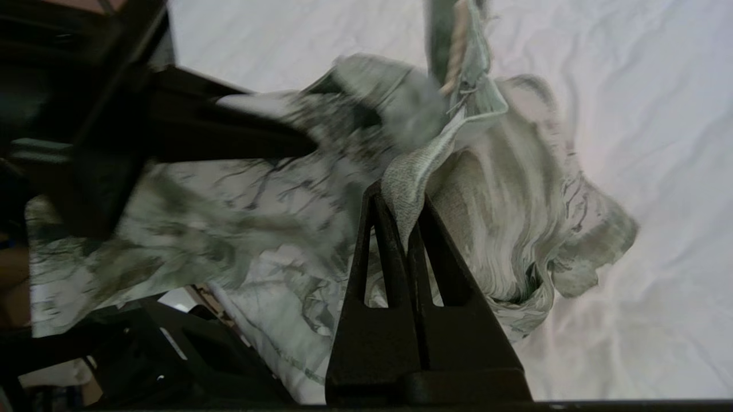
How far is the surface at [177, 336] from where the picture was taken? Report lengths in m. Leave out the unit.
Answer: 0.369
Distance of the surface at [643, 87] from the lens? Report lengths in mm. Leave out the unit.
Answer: 435
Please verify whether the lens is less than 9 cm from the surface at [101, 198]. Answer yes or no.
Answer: no
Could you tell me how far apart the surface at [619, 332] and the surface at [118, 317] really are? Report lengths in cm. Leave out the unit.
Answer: 51.7
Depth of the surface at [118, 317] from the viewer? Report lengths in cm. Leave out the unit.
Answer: 33.4
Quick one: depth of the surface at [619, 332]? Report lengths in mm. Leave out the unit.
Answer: 410
